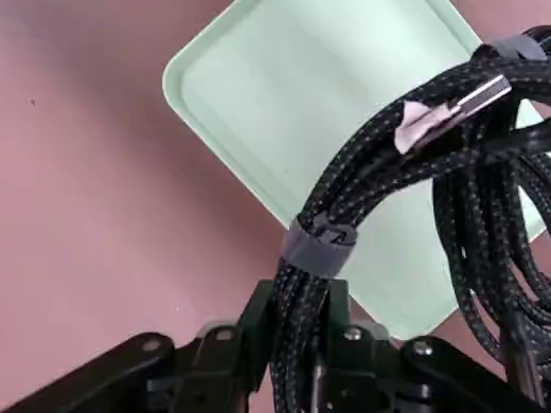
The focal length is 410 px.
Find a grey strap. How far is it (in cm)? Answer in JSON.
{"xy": [319, 252], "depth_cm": 12.1}
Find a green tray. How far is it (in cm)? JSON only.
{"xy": [345, 24], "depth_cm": 39.7}
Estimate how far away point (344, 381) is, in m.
0.083
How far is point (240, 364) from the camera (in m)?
0.098
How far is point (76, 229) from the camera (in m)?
0.404
